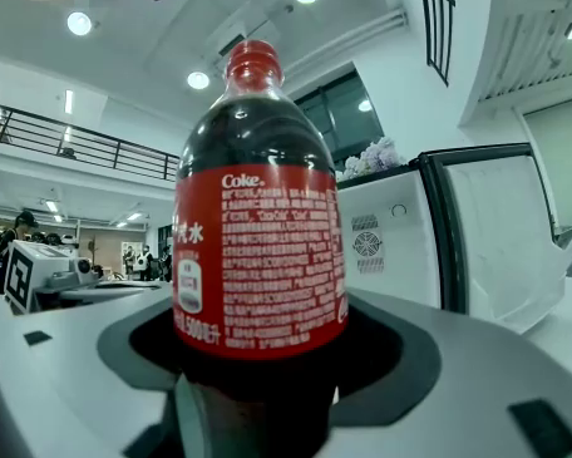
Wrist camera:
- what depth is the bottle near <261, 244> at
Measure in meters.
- About 0.06 m from the camera.
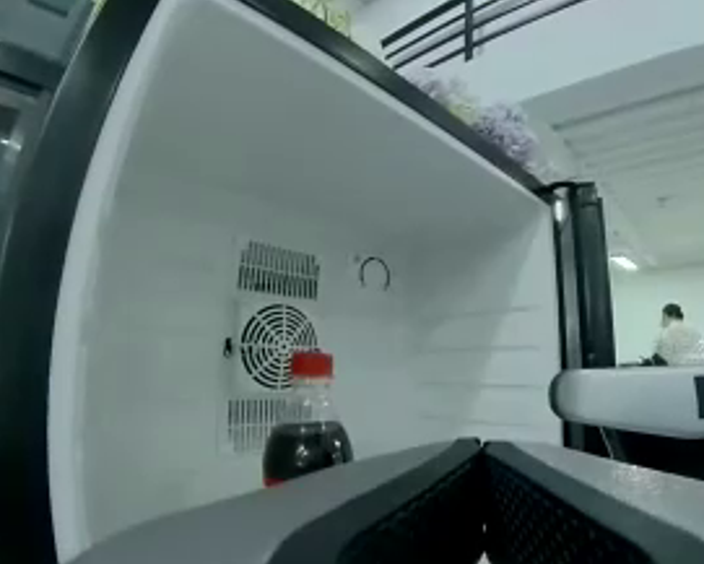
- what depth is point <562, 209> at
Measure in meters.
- About 0.37 m from the camera.
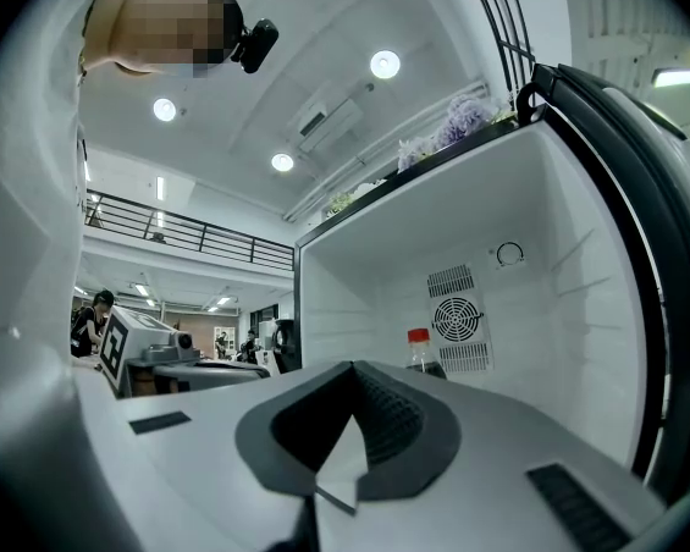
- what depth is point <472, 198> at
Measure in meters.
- About 0.19 m from the camera.
